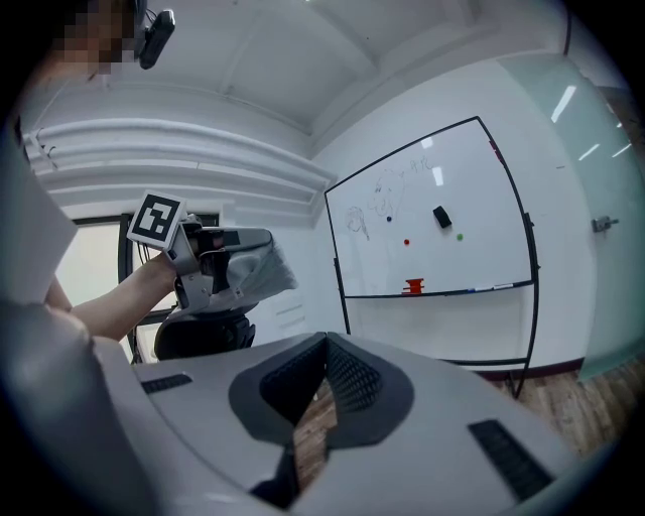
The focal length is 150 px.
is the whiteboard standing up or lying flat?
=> The whiteboard is standing upright on its frame.
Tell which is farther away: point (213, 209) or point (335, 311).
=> point (335, 311)
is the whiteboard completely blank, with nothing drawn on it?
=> no, there are faint scribbles
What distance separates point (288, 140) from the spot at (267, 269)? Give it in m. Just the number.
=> 2.1
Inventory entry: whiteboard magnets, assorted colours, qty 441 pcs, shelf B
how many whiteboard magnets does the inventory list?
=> The inventory lists 441 pcs of whiteboard magnets.
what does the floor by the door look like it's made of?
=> wood or wood-look planks
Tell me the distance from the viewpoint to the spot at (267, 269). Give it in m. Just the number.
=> 0.2
